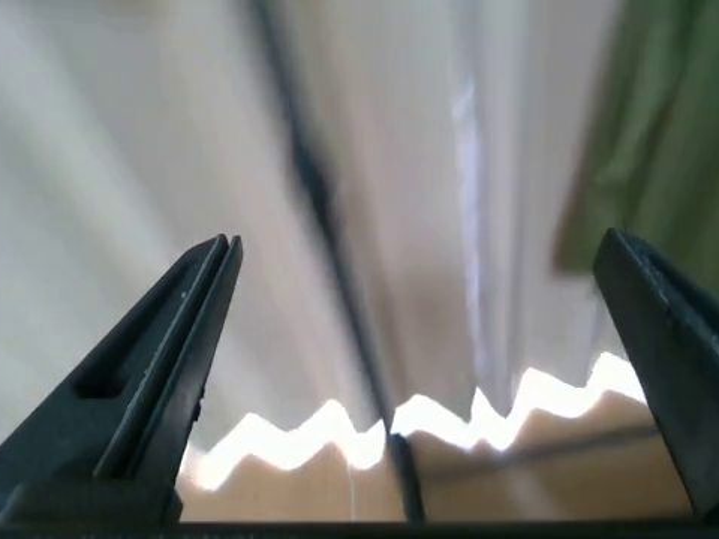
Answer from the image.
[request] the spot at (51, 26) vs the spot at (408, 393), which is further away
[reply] The spot at (408, 393).
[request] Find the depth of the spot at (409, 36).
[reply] The spot at (409, 36) sits about 47.3 centimeters away.
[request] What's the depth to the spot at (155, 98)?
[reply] It's 51.3 centimeters away.
